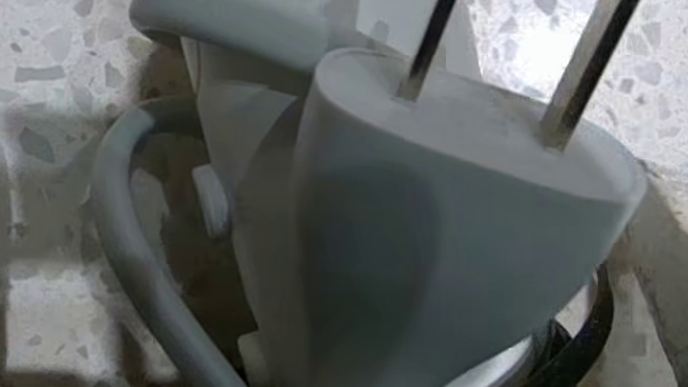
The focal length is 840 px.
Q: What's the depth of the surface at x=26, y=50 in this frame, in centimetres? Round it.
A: 13 cm
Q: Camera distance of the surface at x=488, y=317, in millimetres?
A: 95 mm
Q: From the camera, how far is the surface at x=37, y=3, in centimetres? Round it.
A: 13 cm
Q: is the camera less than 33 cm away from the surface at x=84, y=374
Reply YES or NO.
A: YES
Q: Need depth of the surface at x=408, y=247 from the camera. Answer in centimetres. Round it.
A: 9 cm
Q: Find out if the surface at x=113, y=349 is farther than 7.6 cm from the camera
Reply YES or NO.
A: YES
